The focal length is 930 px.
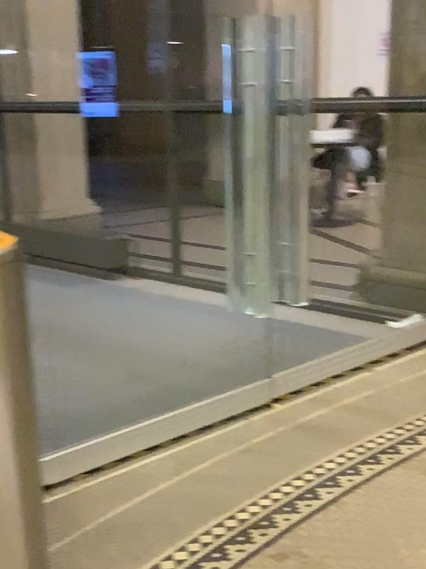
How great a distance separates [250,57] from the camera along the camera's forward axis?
3.75 metres

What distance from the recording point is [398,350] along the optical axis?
14.7ft

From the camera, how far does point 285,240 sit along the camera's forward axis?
12.9 feet

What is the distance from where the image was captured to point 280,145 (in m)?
3.83

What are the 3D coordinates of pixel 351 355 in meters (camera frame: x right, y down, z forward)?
(0.64, 0.33, 4.38)

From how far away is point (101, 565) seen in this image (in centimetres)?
258

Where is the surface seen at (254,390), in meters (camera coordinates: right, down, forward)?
(0.17, 0.44, 3.85)

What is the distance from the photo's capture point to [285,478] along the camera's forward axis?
3.14 metres

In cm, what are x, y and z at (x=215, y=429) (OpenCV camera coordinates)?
(1, 56, 358)

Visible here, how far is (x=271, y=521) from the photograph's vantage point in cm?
284

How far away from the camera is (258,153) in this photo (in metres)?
3.80

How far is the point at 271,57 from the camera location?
3.76 m
